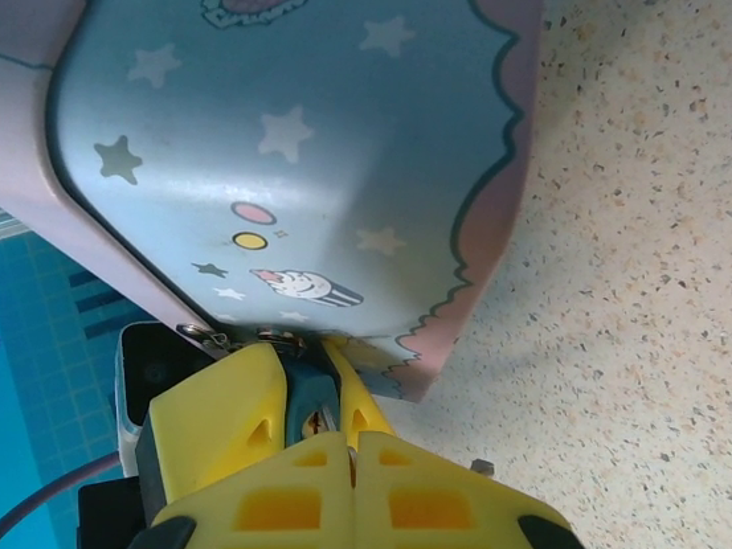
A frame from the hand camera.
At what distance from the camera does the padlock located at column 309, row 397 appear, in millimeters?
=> 116 mm.
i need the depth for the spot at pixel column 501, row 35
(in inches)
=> 2.6 in.
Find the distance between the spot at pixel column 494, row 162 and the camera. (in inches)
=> 2.5 in.
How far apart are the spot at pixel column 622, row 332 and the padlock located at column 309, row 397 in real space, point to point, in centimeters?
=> 13.3 cm.
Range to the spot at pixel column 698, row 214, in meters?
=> 0.151 m.
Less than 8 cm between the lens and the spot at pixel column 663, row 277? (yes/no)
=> No.
